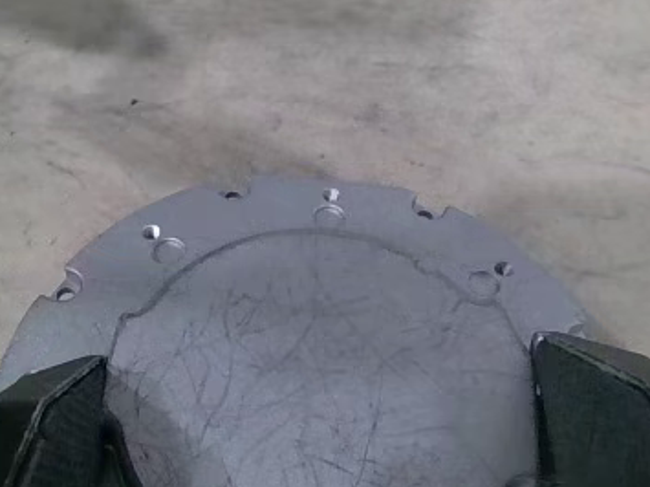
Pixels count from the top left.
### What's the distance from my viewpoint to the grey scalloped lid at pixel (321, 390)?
0.100 m

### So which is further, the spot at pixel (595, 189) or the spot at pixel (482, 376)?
The spot at pixel (595, 189)

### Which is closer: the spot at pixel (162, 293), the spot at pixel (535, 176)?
The spot at pixel (162, 293)

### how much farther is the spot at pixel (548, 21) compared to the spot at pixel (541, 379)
0.086 m

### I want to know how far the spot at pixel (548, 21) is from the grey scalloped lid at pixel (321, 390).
0.129 m

